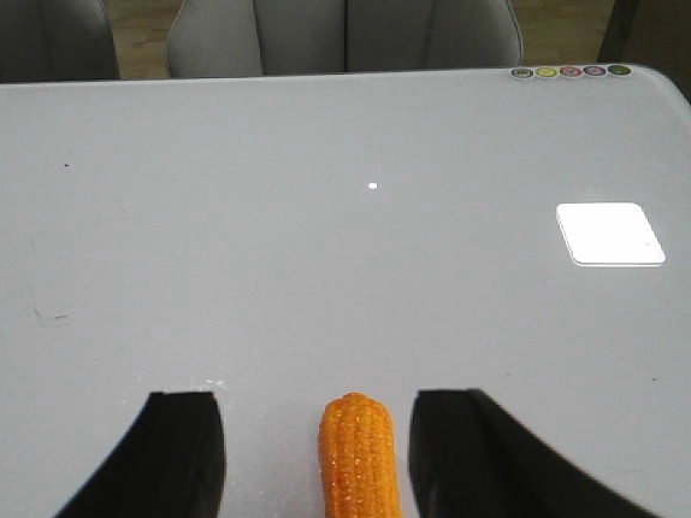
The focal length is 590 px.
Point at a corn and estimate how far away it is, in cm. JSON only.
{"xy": [362, 512], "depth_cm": 31.9}
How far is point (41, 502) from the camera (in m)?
0.374
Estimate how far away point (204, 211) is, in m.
0.572
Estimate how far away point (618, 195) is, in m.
0.556
